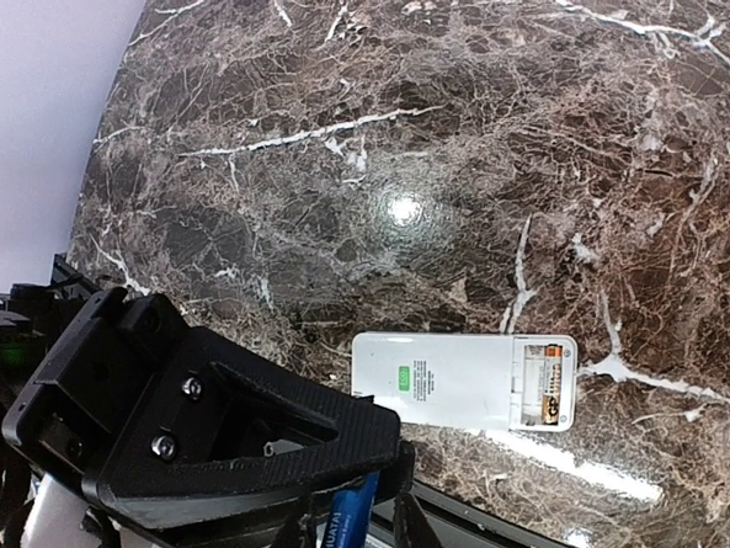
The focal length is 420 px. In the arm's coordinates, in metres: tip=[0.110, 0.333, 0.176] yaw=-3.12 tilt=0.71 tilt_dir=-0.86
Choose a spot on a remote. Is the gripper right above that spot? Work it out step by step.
Remote: at (445, 379)
Where the gripper would land: (355, 510)
Gap right in the image ≈ -0.024 m, ignoring height (the point only appears right of the landing spot because of the viewpoint)
Gap up in the image ≈ 0.015 m
Image right, in the arm's axes = (cos(yaw), sin(yaw)) = (cos(-3.12), sin(-3.12)) = (-1.000, -0.022)
Image up, in the arm's axes = (-sin(yaw), cos(yaw)) = (0.022, -1.000)
Move = gap right * image right + gap up * image up = -0.024 * (-1.000, -0.022) + 0.015 * (0.022, -1.000) = (0.024, -0.014) m
Goal = tip + move = (0.110, 0.333) + (0.024, -0.014) = (0.134, 0.319) m
Length of the move = sqrt(0.024^2 + (-0.014)^2) = 0.028 m
Lined up (within 0.02 m)? 0.028 >= 0.02, so no
